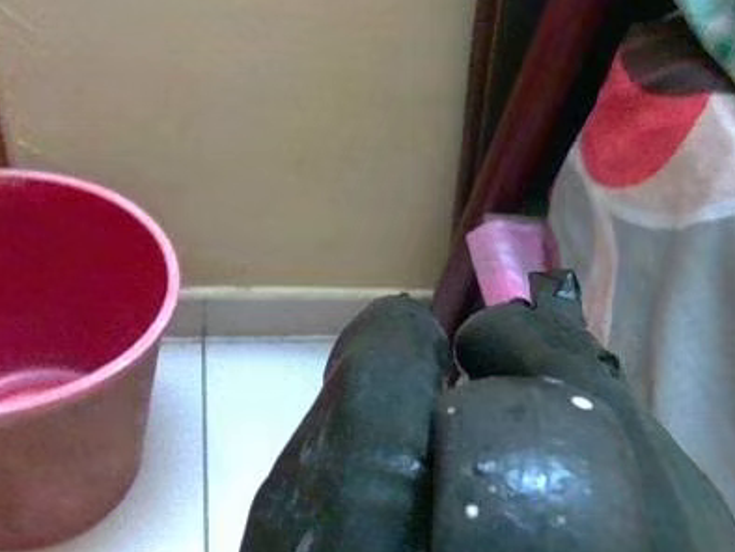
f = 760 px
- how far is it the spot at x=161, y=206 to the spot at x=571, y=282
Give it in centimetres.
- 75.0 centimetres
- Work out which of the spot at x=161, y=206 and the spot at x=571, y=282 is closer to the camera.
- the spot at x=571, y=282
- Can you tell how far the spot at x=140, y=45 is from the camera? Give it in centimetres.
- 68.4 centimetres
